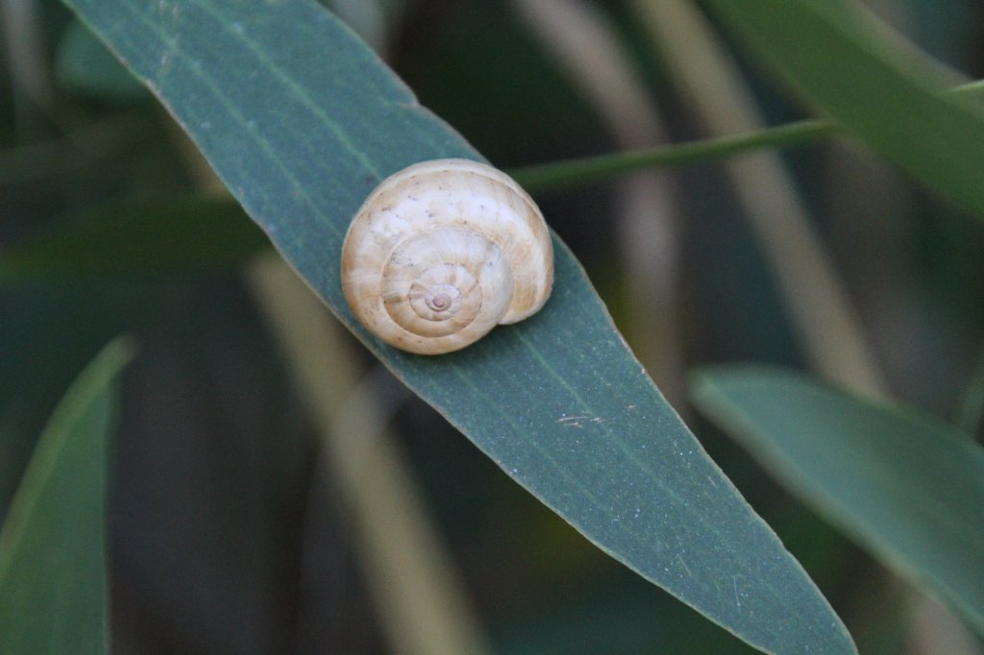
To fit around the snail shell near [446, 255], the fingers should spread 1.3 centimeters.
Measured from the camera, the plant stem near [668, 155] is 10.2 centimeters away.
